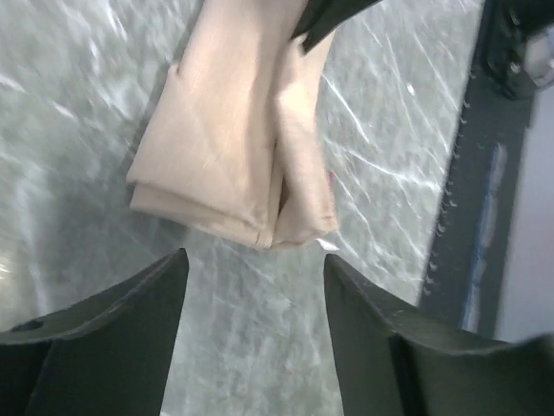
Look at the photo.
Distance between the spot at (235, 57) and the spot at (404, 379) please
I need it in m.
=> 0.229 meters
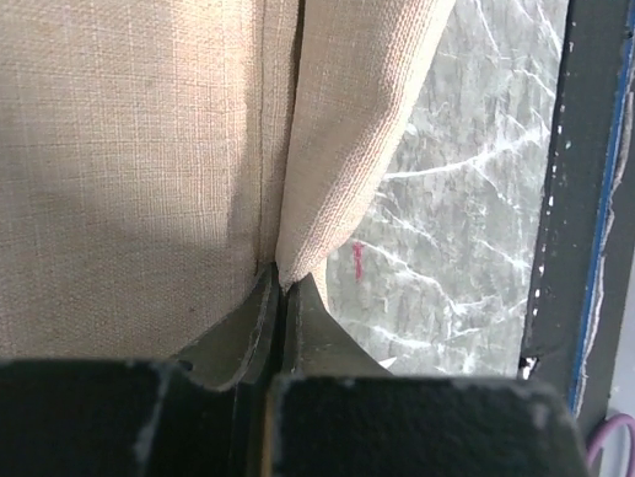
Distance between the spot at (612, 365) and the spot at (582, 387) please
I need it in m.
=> 0.048 meters
